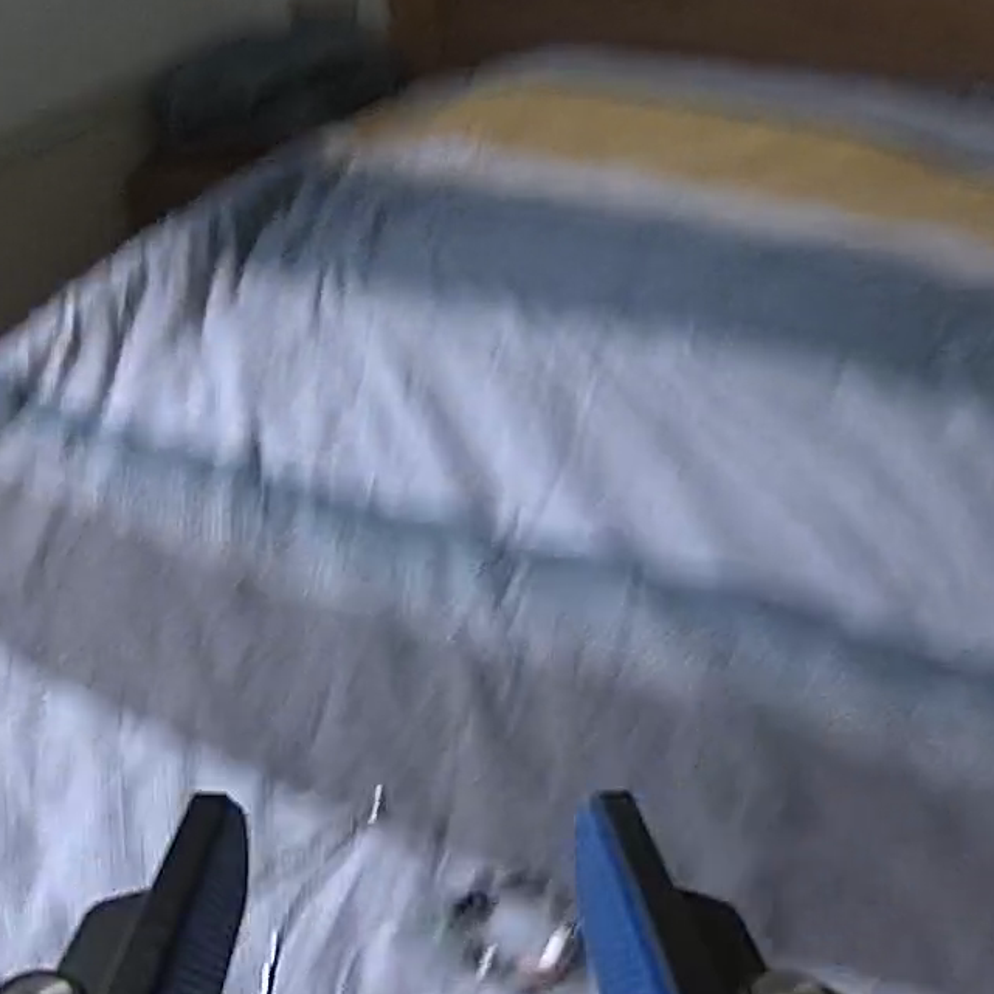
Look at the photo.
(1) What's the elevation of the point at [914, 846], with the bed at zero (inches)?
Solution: 0.0
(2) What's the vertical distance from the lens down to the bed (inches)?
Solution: 17.5
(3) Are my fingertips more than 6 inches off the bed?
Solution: Yes
